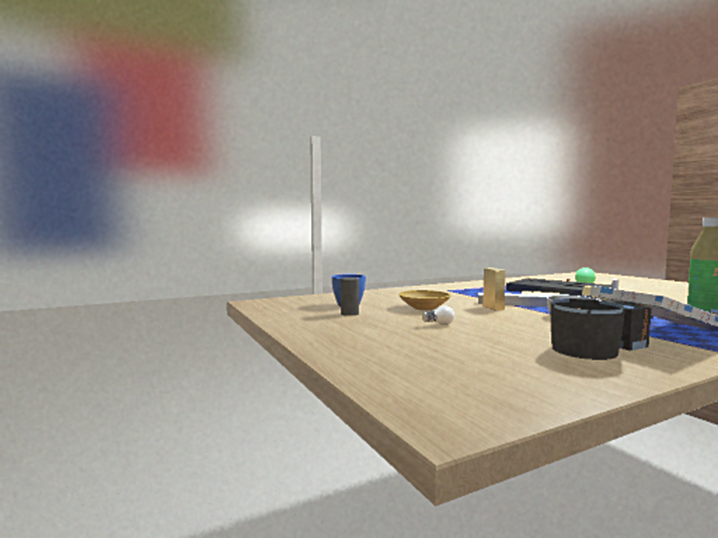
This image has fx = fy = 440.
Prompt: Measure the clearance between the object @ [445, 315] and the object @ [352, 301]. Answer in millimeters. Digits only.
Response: 127

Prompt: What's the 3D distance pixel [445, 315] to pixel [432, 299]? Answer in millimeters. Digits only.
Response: 101

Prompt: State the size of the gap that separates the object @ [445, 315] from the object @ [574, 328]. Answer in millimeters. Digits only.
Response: 151

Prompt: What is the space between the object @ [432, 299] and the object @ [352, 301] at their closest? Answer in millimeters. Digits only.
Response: 83

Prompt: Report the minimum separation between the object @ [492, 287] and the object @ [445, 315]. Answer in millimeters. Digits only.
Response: 142

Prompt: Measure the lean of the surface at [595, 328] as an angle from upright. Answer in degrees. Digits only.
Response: 3

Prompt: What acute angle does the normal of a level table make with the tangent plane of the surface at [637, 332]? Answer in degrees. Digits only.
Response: 0

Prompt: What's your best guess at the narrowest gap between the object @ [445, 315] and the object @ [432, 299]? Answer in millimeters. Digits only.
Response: 71

